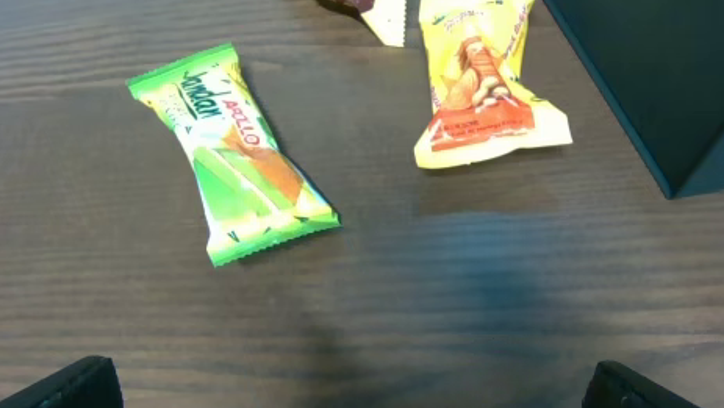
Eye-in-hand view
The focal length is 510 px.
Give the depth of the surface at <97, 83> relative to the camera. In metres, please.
It's 0.302 m away.
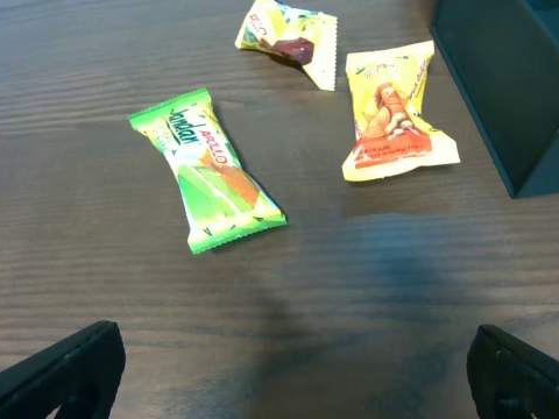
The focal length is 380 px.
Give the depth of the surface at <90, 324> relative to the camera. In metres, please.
It's 0.215 m away.
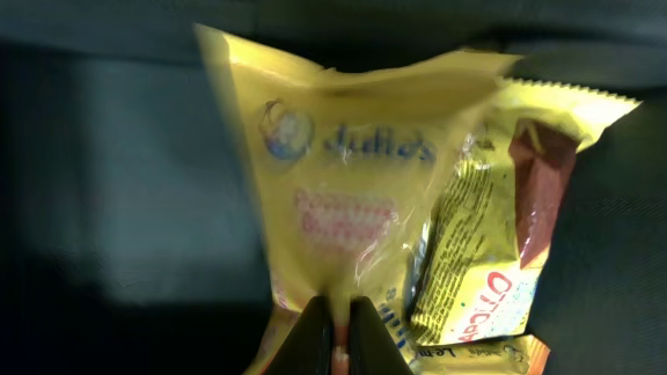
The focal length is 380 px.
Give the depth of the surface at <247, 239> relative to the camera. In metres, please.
It's 0.139 m away.
